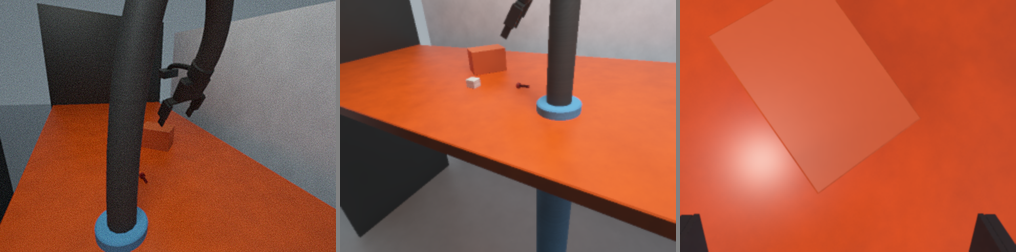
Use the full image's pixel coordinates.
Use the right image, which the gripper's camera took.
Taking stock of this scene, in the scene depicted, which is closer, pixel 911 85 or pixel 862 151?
pixel 862 151

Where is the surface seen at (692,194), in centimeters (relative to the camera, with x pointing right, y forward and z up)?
(-11.2, 22.1, -5.0)

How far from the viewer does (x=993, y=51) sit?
274mm

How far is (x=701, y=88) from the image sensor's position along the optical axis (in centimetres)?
23.2

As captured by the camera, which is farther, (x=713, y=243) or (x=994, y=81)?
(x=994, y=81)

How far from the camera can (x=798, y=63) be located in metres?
0.173

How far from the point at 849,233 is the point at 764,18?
162mm

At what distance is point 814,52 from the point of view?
0.575ft

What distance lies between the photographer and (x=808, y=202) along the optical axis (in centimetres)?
23.2

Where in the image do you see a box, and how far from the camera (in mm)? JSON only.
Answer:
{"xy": [815, 84], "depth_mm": 173}

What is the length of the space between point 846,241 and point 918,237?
57 mm

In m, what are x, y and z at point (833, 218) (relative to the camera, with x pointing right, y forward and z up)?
(-0.011, 0.233, -0.070)

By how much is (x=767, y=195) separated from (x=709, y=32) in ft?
0.442

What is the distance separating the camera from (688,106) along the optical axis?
0.229 metres

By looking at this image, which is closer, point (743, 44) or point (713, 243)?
point (743, 44)

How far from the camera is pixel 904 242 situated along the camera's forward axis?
238 mm

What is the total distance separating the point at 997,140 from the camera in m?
0.262
